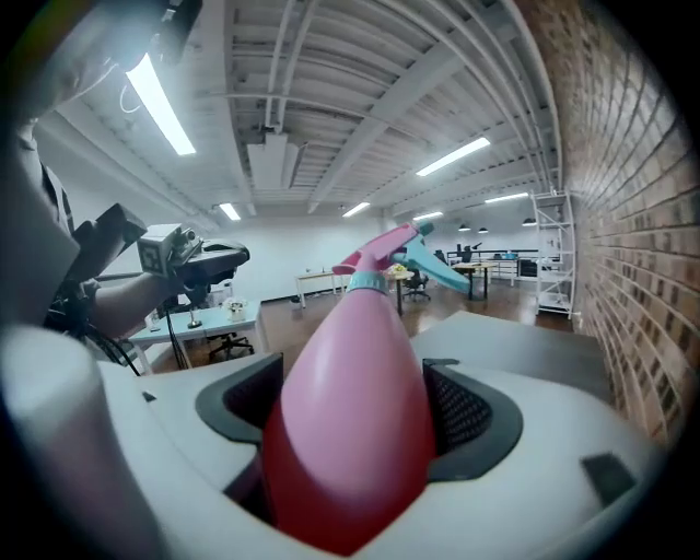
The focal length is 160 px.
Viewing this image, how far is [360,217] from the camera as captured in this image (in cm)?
580.3

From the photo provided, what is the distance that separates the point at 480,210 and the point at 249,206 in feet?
23.661

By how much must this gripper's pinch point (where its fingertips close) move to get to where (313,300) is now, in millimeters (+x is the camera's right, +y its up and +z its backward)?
(-1081, -724, -4536)

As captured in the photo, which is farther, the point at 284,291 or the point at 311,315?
the point at 284,291

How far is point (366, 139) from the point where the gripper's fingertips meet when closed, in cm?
246.6

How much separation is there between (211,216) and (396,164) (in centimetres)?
485.2

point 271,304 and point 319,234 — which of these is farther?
point 319,234

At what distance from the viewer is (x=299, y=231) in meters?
4.901

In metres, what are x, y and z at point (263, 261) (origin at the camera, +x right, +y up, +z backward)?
(-2.589, 0.333, -4.504)

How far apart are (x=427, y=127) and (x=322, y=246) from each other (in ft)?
13.818

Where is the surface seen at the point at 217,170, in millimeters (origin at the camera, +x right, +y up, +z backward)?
(-2378, 1833, -2153)

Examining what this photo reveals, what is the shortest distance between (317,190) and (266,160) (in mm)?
1942

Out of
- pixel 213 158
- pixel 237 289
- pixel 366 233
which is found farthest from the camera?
pixel 366 233

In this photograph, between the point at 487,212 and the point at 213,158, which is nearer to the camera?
the point at 213,158

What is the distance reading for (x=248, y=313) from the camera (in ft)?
4.395

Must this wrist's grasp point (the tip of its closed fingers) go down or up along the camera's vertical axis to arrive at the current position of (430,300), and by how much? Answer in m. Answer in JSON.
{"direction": "down", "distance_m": 0.567}

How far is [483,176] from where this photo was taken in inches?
119.03

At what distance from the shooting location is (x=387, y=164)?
9.868ft

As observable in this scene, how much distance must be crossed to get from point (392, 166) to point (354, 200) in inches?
88.33

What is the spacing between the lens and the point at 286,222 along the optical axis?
4.710 m

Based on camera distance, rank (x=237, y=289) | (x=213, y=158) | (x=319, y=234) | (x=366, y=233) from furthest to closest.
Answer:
(x=366, y=233), (x=319, y=234), (x=237, y=289), (x=213, y=158)

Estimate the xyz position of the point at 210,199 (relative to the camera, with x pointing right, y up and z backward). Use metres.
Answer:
(-3.421, 1.795, -3.090)

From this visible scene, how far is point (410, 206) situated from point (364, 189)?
1.982 metres

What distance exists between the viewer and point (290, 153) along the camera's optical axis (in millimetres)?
1901

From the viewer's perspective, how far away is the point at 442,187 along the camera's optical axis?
4123 mm

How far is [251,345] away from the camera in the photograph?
207.2 centimetres

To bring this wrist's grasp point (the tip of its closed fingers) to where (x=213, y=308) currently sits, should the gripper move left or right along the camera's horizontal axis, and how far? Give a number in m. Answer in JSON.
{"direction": "left", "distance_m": 1.547}
